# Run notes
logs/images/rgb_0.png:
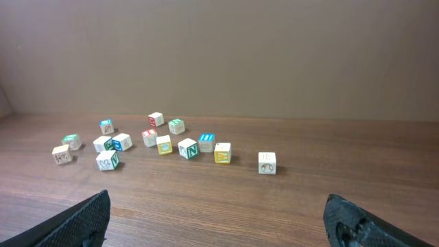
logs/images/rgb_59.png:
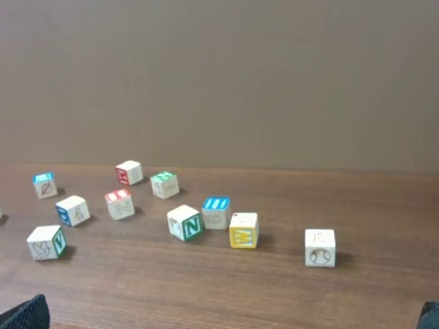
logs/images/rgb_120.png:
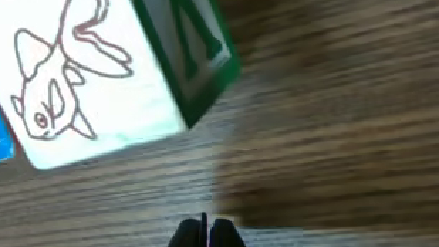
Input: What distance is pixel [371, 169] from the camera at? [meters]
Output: 0.090
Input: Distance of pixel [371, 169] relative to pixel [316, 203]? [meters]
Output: 0.014
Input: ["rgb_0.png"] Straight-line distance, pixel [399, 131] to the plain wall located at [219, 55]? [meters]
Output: 0.461
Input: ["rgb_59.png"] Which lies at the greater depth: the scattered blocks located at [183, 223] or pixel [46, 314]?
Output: scattered blocks located at [183, 223]
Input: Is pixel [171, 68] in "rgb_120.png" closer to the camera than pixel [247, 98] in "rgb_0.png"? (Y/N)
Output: Y
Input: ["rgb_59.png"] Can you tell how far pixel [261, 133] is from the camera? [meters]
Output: 0.631
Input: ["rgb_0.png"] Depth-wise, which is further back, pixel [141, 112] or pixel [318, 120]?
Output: pixel [141, 112]
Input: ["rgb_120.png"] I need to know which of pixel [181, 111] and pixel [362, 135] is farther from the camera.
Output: pixel [362, 135]
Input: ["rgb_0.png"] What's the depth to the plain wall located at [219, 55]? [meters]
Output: 0.591
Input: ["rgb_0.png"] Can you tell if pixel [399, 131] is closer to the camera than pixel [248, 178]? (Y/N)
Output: N
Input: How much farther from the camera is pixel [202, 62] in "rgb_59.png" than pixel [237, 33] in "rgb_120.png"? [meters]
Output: 0.526
